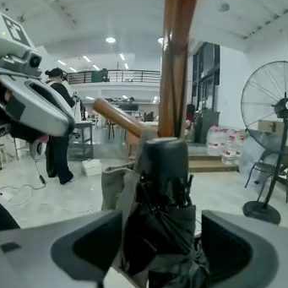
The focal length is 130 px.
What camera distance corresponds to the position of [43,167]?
2061 mm

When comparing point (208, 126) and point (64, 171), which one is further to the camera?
point (208, 126)

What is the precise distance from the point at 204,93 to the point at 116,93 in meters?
5.57

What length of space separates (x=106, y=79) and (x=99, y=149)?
22.257ft

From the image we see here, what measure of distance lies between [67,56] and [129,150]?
809.1cm

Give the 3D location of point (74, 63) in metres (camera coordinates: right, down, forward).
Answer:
(-4.674, -5.247, 7.280)

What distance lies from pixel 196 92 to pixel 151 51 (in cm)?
372.0

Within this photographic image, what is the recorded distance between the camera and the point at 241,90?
2.38 m

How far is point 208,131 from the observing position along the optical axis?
8.320ft

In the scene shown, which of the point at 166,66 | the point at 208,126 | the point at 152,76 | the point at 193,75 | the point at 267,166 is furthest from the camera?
the point at 152,76

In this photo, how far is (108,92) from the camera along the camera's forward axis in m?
8.03

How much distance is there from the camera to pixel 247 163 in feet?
5.46

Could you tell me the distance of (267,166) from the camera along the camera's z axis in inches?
46.12

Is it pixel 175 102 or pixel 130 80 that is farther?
pixel 130 80

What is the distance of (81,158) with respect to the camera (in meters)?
2.46

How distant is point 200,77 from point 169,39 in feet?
21.52

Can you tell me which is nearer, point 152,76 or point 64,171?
point 64,171

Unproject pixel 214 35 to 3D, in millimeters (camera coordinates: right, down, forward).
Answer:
(1409, -2318, 1962)

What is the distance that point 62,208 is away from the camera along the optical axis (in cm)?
111.9

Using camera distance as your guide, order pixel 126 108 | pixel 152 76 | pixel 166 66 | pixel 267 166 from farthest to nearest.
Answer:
1. pixel 152 76
2. pixel 126 108
3. pixel 267 166
4. pixel 166 66

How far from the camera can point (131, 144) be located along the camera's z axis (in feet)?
8.22

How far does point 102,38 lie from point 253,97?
24.619 feet

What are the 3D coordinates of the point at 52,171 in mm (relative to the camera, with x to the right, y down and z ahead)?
(-1361, 394, 1675)
